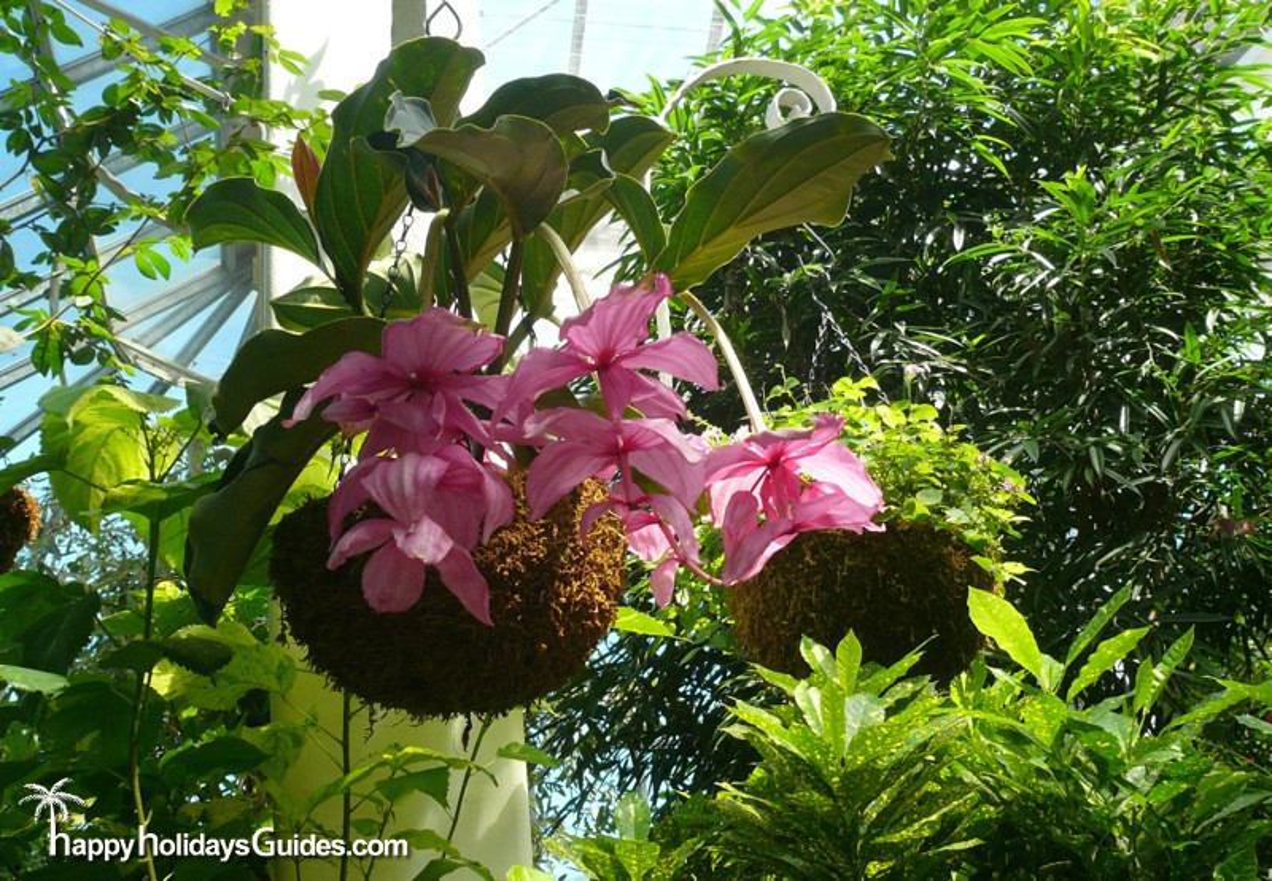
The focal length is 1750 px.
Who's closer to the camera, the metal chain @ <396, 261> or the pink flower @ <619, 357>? The pink flower
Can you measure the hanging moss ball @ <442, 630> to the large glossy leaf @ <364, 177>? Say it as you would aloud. Fifty centimetres
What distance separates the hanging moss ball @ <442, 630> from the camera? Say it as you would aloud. One hundred seventy-four centimetres
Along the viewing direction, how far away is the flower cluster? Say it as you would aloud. One hundred fifty-five centimetres
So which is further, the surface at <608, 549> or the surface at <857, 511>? The surface at <608, 549>
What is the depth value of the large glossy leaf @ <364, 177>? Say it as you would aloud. One hundred eighty-seven centimetres
